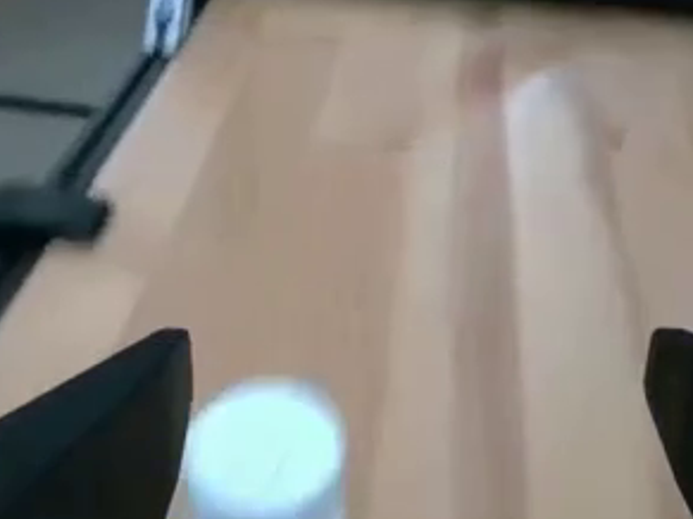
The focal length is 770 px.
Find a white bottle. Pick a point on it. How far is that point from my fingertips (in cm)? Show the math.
Where the fingertips would meet: at (418, 354), depth ≈ 10.9 cm
White bottle: at (263, 467), depth ≈ 15.6 cm
Ahead = object depth − fingertip depth = 15.6 − 10.9 = 4.7 cm
Right of the fingertips ≈ -2.7 cm
Down from the fingertips ≈ 3.1 cm
Distance = √(ahead² + right² + down²) = √(4.7² + (-2.7)² + 3.1²) = 6.2 cm
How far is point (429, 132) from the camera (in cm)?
37.9
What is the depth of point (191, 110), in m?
0.385
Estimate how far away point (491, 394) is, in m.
0.256
